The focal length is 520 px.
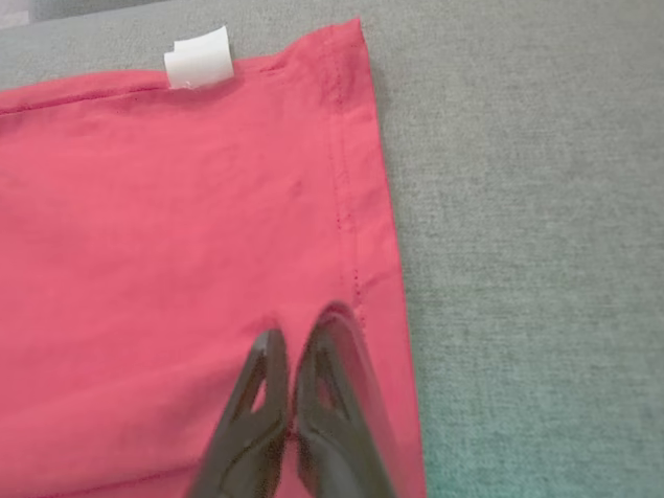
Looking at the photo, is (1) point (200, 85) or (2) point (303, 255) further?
(1) point (200, 85)

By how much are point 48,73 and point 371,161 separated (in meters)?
0.17

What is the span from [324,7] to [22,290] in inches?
7.41

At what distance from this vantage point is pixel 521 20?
0.23 meters

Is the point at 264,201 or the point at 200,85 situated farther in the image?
the point at 200,85

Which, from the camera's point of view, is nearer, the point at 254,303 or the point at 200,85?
the point at 254,303

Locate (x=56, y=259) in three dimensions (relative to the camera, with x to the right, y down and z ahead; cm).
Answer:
(-9.0, 0.3, 16.2)

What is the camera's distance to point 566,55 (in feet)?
0.70

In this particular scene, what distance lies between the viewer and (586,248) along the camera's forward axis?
15.8 cm

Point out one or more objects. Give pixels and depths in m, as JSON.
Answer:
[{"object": "white label", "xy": [199, 59], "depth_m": 0.200}, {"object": "jersey", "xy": [55, 200], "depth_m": 0.176}]

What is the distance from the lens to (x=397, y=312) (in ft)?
0.46

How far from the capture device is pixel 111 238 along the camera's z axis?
16.5 cm

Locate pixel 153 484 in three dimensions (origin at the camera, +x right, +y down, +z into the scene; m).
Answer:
(-0.045, 0.060, 0.122)

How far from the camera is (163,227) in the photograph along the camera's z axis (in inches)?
6.60

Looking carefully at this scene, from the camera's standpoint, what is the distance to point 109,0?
409mm

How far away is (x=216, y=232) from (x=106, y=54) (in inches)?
5.58

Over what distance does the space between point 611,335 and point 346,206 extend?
8.2 centimetres

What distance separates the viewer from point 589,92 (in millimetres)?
200
